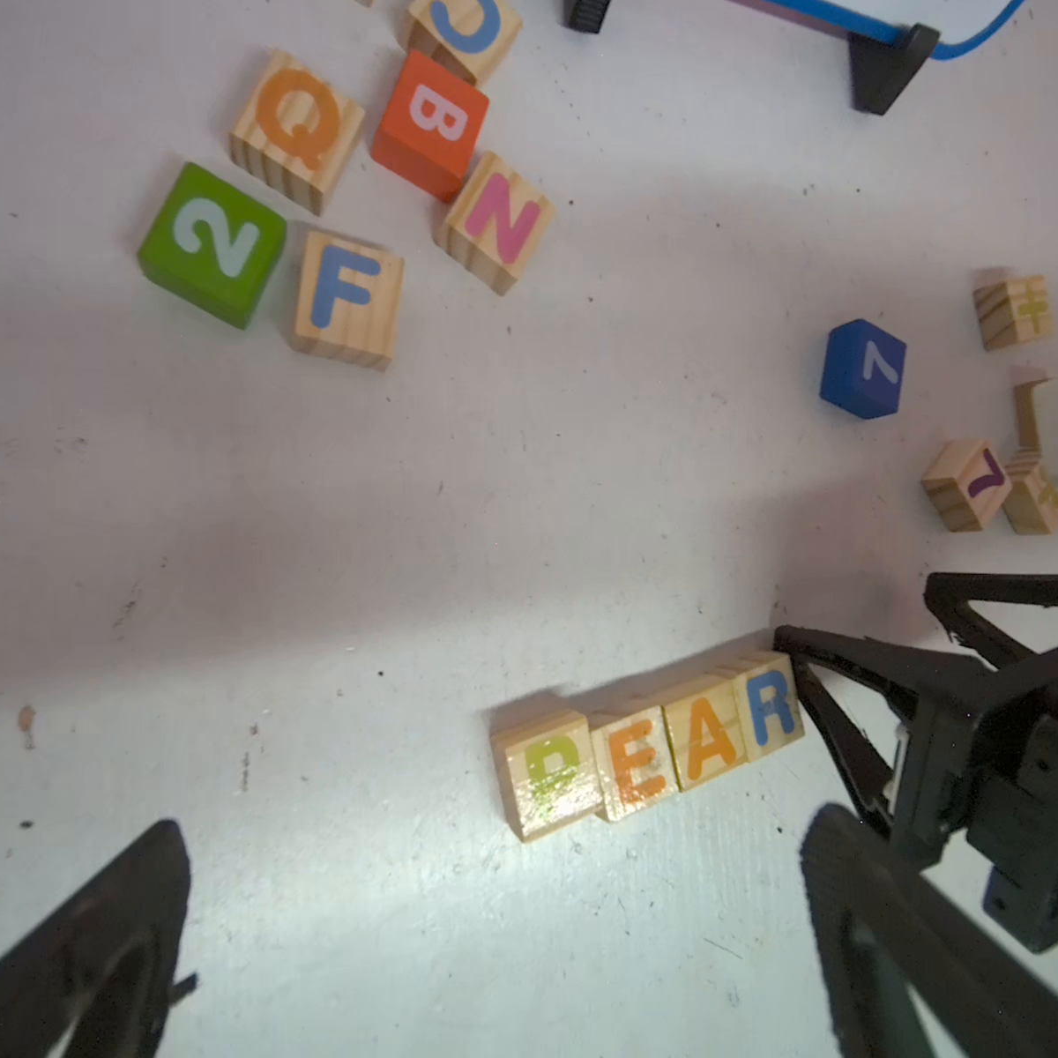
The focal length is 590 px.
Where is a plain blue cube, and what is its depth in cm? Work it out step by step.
Position in the image: (867, 354)
Edges: (825, 363), (903, 375)
Apparent span = sqrt((903 - 825)^2 + (375 - 363)^2) = 79 px
Actual span: about 3.2 cm
Distance from the camera = focal length * actual span / apparent span = 590 * 3.2 / 79 = 23.9 cm
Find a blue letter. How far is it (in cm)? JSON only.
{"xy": [338, 258], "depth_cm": 17.6}
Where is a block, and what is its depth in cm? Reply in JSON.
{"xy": [296, 130], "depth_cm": 17.4}
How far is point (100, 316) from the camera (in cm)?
16.7
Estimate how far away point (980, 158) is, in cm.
30.5
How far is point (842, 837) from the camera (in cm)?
8.5
